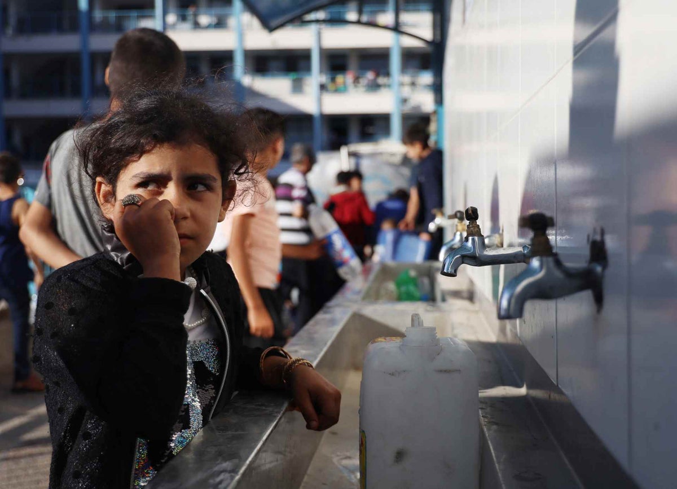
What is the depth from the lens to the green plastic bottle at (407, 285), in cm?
363.9
